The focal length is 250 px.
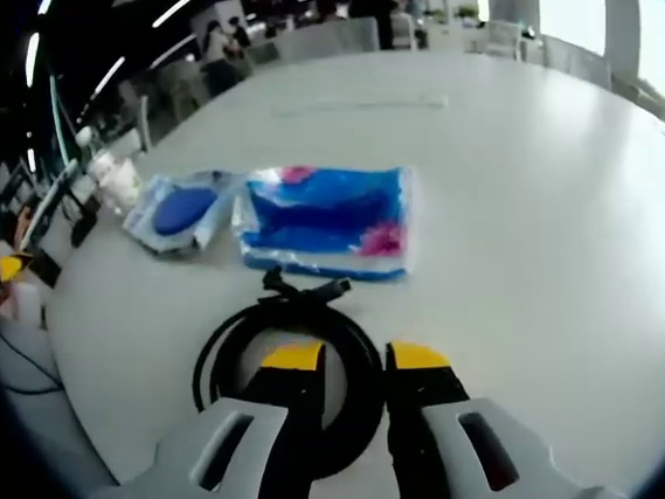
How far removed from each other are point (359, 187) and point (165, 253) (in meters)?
0.214

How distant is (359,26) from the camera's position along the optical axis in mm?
688

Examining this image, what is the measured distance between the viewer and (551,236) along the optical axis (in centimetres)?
13.6

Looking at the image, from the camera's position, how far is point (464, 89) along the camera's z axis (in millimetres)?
329

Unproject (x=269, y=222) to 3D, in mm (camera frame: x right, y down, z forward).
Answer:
(-49, -21, 189)

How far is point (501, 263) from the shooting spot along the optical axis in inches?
5.43

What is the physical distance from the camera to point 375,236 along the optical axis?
0.165 meters

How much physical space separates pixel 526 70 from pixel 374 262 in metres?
0.805

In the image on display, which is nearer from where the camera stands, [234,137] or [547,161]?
[547,161]

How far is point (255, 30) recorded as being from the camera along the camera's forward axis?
7.020ft

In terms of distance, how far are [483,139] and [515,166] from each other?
5.7 cm

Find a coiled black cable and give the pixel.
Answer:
(364, 385)

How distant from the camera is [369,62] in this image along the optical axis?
1.822 ft

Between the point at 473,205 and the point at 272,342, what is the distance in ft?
0.586

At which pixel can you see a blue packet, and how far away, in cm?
[330, 221], 17.5 cm

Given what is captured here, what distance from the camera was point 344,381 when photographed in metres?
0.121

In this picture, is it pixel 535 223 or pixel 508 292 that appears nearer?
pixel 508 292

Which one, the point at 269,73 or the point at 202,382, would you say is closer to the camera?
the point at 202,382

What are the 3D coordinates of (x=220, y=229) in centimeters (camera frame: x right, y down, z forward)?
(-10.9, -1.8, 22.2)

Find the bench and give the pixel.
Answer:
(570, 193)
